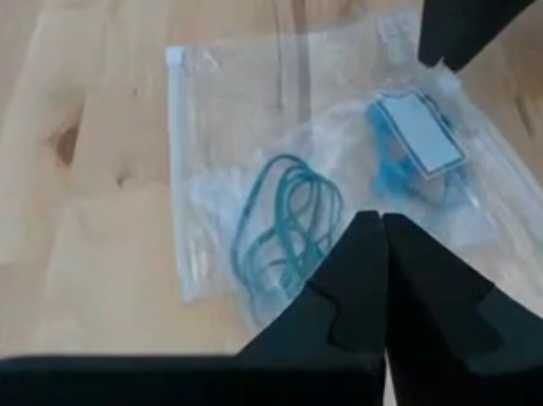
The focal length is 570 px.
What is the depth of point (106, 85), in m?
0.336
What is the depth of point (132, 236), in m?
0.281
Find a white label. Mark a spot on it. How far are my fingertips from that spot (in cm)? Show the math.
Where the fingertips would meet: at (386, 243), depth ≈ 11.0 cm
White label: at (424, 132), depth ≈ 29.5 cm
Ahead = object depth − fingertip depth = 29.5 − 11.0 = 18.5 cm
Right of the fingertips ≈ 3.7 cm
Down from the fingertips ≈ -2.5 cm
Total distance = √(ahead² + right² + down²) = √(18.5² + 3.7² + (-2.5)²) = 19.0 cm
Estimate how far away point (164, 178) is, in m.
0.299
